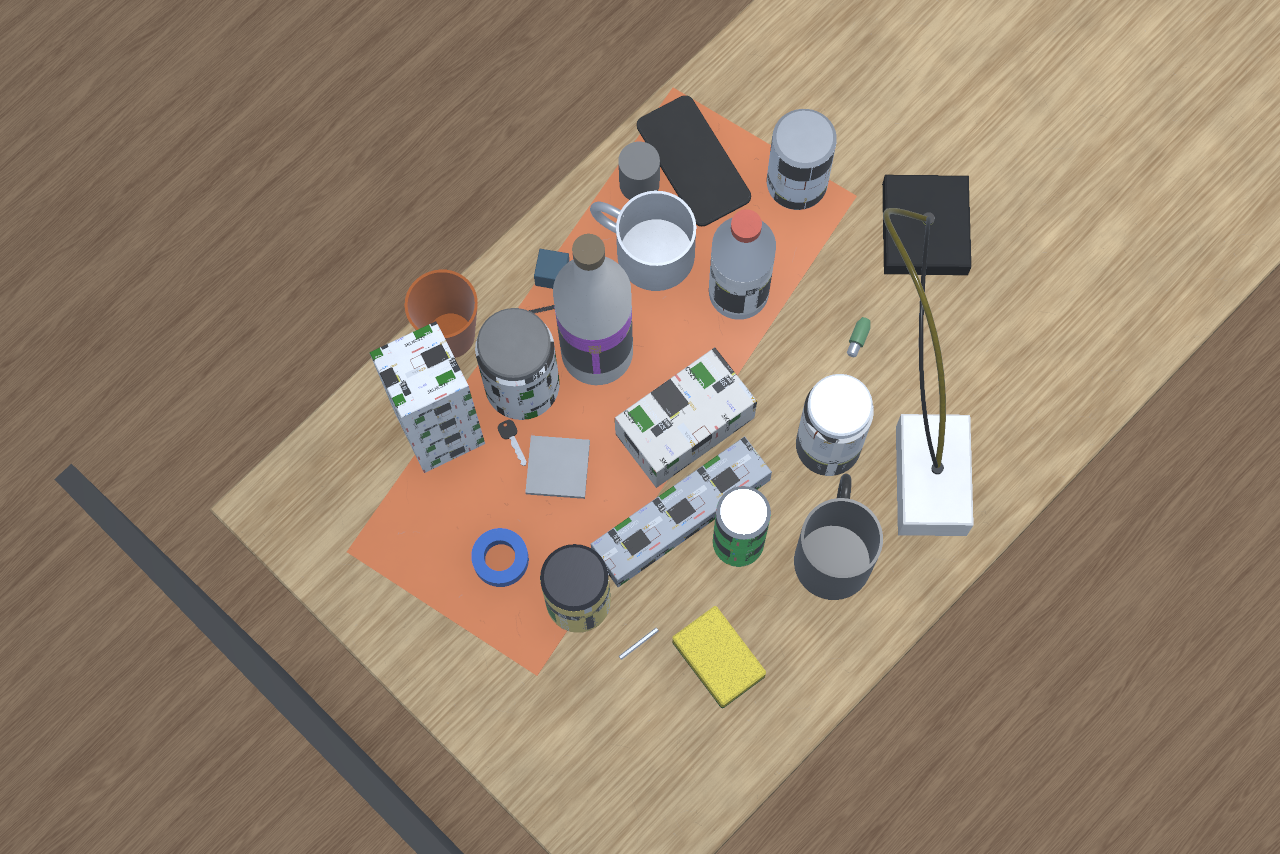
Tell which is farther away: the spot at pixel (x=286, y=777) or the box at pixel (x=678, y=512).
the spot at pixel (x=286, y=777)
Tell me whether the bottle at pixel (x=741, y=265) is closer to the camera than the spot at pixel (x=264, y=273). (Y/N)
Y
What distance is the mug at pixel (x=652, y=238) from the camera at?
~2.24 meters
How far back from the lens is the spot at pixel (x=642, y=513)?
~2.12 meters
